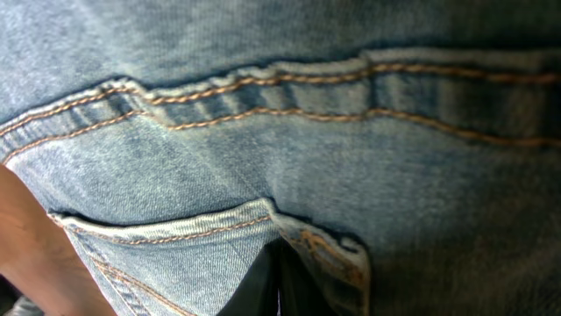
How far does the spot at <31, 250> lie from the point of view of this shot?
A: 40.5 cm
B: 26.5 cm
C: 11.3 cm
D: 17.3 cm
A

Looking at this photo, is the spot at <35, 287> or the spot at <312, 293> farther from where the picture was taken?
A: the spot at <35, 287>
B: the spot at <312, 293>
A

